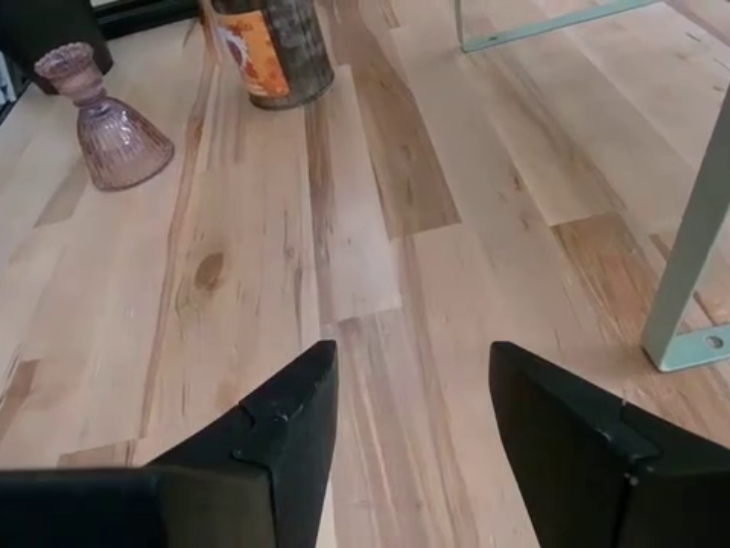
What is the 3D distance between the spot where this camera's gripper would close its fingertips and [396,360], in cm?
13.0

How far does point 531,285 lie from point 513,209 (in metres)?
0.06

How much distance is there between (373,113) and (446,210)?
12.9 centimetres

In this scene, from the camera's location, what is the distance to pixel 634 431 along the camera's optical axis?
0.212 ft

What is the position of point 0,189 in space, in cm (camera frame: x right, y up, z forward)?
(-30.9, 7.2, 42.5)

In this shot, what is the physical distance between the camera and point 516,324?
0.23 metres

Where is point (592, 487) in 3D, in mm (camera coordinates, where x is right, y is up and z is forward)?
(31, -29, 66)

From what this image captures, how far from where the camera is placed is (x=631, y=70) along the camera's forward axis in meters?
0.35

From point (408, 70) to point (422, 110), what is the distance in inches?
2.51

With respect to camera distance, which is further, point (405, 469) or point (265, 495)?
point (405, 469)

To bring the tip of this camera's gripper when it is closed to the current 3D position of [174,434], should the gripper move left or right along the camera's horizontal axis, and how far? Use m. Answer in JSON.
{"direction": "left", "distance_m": 0.104}

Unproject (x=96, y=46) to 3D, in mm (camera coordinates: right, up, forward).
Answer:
(-288, 244, 536)

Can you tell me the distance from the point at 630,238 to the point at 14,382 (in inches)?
13.55

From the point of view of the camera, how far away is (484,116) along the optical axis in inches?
13.82

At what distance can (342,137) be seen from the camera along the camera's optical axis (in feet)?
1.21

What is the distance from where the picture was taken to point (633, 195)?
10.78 inches

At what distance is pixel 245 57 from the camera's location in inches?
15.26

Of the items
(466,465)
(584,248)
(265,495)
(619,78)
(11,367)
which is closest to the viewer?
(265,495)

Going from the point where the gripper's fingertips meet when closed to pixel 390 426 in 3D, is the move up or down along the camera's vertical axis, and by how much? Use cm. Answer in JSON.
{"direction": "down", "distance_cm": 4.8}

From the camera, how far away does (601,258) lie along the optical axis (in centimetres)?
25.0

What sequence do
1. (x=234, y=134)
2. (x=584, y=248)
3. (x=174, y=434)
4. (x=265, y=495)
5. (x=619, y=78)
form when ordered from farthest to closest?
(x=234, y=134) → (x=619, y=78) → (x=584, y=248) → (x=174, y=434) → (x=265, y=495)

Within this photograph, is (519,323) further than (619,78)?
No

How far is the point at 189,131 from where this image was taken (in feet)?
1.39

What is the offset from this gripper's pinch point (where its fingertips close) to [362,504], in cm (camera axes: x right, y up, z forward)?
(-1.4, -7.3, 8.8)

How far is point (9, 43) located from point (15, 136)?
0.10m

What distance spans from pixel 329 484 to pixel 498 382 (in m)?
0.13

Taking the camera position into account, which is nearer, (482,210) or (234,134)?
(482,210)
